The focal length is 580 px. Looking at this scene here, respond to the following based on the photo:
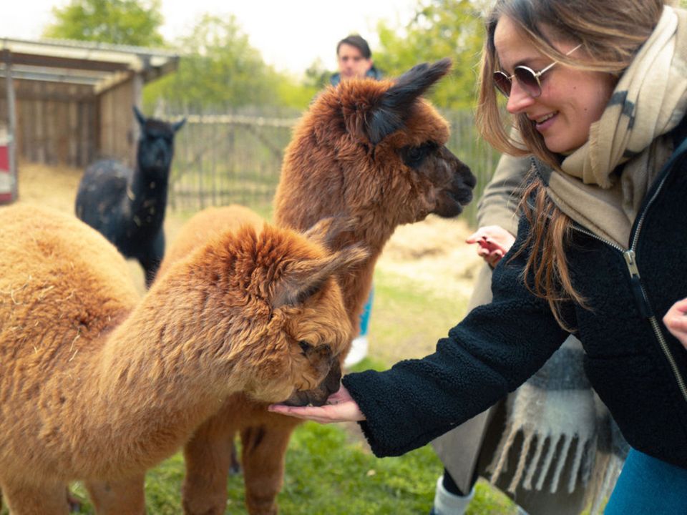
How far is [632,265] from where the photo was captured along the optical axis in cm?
138

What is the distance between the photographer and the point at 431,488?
3.43 meters

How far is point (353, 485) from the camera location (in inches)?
138

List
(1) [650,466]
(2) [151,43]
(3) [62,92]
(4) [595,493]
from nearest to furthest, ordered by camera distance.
(1) [650,466], (4) [595,493], (3) [62,92], (2) [151,43]

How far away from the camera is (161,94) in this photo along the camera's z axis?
2381 cm

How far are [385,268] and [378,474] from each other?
18.2 ft

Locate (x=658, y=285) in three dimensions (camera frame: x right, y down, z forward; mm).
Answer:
(728, 65, 1354)

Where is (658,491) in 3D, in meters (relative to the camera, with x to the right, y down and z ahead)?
(0.81, 0.60, 1.51)

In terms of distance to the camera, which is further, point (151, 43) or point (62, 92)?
point (151, 43)

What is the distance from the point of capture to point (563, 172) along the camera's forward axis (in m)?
1.53

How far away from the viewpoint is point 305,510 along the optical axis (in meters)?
3.21

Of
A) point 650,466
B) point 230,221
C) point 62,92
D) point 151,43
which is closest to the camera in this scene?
point 650,466

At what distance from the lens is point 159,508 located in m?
3.10

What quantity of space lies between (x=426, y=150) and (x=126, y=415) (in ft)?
5.03

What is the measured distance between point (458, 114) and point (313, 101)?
8142mm

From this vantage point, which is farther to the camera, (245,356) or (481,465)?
(481,465)

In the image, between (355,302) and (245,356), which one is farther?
(355,302)

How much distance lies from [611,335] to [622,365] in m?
0.08

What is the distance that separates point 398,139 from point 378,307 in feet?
15.4

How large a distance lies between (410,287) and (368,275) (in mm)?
5586

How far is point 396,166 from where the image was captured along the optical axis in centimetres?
236

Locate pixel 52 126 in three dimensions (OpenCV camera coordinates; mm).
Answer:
(-7763, -3485, 15594)

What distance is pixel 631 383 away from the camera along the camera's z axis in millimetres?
1448
